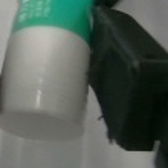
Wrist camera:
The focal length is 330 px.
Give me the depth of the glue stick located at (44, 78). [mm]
77
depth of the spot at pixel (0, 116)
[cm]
8
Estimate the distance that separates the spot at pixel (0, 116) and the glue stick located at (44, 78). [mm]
14
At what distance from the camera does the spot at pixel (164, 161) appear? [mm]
73
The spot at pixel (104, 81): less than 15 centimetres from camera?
Yes
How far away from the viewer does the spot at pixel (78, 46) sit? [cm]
8
